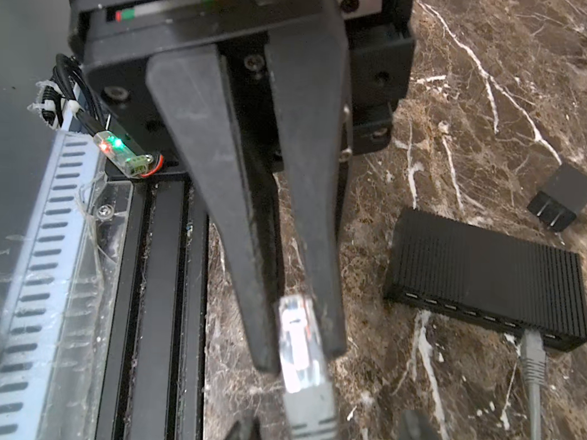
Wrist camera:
Q1. When swapping the black network switch and the plug, which object travels toward the right of the frame: the plug or the black network switch?
A: the black network switch
B: the plug
A1. B

Q2. Suppose a person claims the plug is farther from the lens than the black network switch. Is that person wrong or right?
A: wrong
B: right
A2. A

Q3. Camera's view: is rightward or leftward the way to push the black network switch so it ends up touching the plug?
A: leftward
B: rightward
A3. A

Q4. To make the plug as far from the camera as the black network switch, which way would the plug need to move, toward the camera or away from the camera?
A: away from the camera
B: toward the camera
A4. A

